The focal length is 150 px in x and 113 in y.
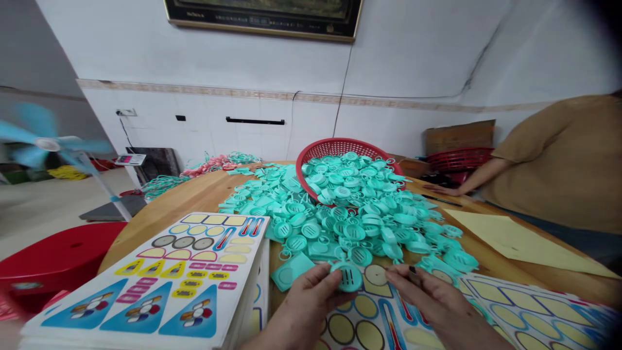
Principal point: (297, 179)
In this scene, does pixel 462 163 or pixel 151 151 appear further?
pixel 151 151

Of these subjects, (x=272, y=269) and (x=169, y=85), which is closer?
(x=272, y=269)

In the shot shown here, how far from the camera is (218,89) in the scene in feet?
4.31

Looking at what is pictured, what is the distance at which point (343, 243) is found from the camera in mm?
350

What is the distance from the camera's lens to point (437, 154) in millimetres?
1547

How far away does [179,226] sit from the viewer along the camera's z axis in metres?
0.35

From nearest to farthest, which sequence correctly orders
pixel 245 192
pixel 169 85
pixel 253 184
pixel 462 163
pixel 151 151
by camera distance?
pixel 245 192 → pixel 253 184 → pixel 169 85 → pixel 462 163 → pixel 151 151

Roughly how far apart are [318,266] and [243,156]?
4.318 ft

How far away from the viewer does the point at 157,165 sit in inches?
64.72

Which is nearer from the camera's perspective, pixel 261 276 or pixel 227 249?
pixel 261 276

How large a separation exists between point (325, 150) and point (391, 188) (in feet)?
1.00

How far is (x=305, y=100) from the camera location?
138.0cm

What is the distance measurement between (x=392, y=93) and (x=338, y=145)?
1.33 meters

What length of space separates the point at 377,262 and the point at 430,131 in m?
1.92

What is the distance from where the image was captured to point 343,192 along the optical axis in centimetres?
43.9

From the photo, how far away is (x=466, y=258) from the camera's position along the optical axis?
34.5 centimetres

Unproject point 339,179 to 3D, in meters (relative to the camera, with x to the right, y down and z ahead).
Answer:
(0.132, 0.001, 0.476)

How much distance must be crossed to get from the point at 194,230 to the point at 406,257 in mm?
502

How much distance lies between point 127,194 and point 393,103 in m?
3.08

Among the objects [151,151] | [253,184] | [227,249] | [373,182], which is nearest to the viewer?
[227,249]

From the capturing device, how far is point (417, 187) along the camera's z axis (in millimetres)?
864

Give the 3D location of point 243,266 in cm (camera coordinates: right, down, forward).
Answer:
(-9.1, 19.8, 25.9)

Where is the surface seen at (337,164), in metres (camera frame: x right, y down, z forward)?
(0.144, -0.069, 0.543)
